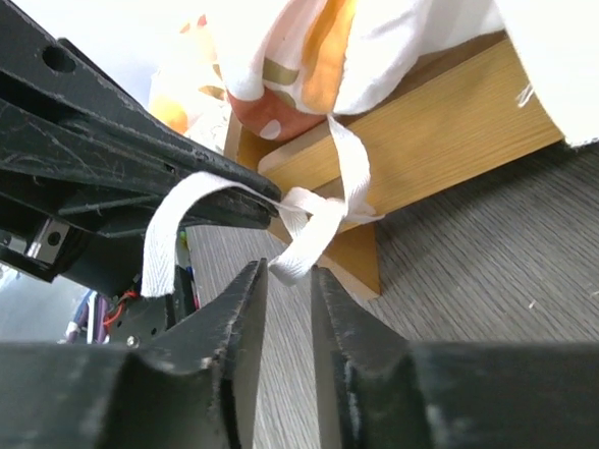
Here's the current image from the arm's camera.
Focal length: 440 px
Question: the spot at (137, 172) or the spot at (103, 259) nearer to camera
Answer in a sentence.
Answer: Between the spot at (137, 172) and the spot at (103, 259), the one that comes first in depth is the spot at (137, 172).

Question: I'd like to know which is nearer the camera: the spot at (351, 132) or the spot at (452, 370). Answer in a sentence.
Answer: Of the spot at (351, 132) and the spot at (452, 370), nearest the camera position is the spot at (452, 370).

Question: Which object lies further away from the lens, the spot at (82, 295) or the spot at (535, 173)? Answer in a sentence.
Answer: Of the spot at (82, 295) and the spot at (535, 173), the one farther from the camera is the spot at (82, 295).

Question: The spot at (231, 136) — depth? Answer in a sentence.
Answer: The photo places the spot at (231, 136) at a depth of 0.185 metres.

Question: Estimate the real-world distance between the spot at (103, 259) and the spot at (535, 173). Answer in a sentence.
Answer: The vector from the spot at (103, 259) to the spot at (535, 173) has a length of 0.316 metres.

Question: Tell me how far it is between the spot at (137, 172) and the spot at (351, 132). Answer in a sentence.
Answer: The spot at (137, 172) and the spot at (351, 132) sit about 0.073 metres from each other.

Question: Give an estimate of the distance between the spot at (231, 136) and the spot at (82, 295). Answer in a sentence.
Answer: The spot at (231, 136) and the spot at (82, 295) sit about 0.372 metres from each other.

